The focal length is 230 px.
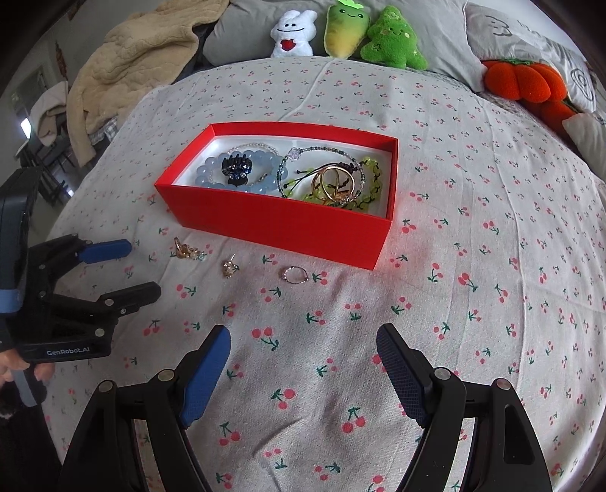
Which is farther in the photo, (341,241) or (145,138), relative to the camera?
(145,138)

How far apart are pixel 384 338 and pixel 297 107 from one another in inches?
12.79

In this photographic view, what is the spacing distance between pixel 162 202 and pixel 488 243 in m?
0.33

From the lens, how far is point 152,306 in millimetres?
159

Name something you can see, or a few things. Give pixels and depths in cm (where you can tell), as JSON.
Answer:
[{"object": "pale blue bead bracelet", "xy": [262, 157]}, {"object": "red box", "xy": [280, 221], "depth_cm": 14.7}, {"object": "gold charm", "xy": [186, 249], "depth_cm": 18.2}, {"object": "thin silver ring", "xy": [295, 275]}, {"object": "orange pumpkin cushion", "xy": [521, 81]}, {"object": "stud earring", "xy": [230, 268], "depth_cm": 17.2}]

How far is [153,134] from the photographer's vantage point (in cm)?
33.1

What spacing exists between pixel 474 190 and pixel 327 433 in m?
0.25

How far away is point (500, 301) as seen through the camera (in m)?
0.13

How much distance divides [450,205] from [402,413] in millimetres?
181

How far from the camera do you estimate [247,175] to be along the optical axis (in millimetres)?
172

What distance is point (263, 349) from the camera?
139mm

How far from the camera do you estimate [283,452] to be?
100 mm

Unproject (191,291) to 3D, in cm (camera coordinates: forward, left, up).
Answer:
(16.5, 8.7, -1.9)

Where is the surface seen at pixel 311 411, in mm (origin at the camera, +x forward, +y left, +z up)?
(116, -4, -84)

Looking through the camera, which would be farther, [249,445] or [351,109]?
[351,109]

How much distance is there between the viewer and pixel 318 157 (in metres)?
0.17

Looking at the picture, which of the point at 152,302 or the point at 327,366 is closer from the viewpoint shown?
the point at 327,366

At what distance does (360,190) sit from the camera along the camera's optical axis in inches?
5.47
